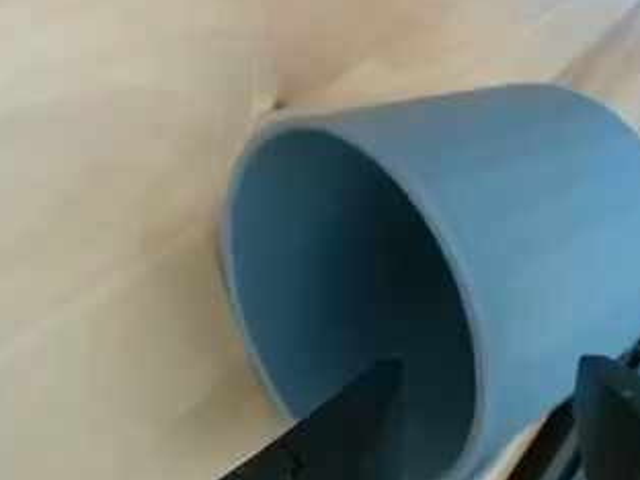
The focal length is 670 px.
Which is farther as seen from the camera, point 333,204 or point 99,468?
point 333,204

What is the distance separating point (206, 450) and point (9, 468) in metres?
0.043

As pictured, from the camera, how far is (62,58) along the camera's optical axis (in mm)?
169

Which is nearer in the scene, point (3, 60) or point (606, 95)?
point (3, 60)

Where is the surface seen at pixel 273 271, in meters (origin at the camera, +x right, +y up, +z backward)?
(-0.011, -0.008, -0.176)

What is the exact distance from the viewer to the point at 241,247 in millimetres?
171

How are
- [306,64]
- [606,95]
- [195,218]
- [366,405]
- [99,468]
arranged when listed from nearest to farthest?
[366,405] < [99,468] < [195,218] < [306,64] < [606,95]

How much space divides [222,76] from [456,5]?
10.3cm

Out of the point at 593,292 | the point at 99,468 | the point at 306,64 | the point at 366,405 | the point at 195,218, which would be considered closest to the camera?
the point at 366,405

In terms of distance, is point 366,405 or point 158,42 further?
point 158,42

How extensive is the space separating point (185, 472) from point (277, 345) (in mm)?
38

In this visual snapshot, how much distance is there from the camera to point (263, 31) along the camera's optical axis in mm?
199

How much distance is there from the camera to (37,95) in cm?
16.5

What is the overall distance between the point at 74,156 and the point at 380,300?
8.4cm

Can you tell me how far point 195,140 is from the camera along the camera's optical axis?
0.183 meters

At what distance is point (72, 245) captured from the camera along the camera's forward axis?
0.534ft

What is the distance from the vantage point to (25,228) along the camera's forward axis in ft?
0.519

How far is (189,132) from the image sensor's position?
0.182 meters

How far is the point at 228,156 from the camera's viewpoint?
187 millimetres

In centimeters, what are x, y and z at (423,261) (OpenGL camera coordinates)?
(3.0, -0.6, -19.1)

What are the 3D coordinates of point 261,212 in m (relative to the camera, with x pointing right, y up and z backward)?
(-0.014, 0.007, -0.171)

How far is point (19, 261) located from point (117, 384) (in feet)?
0.115
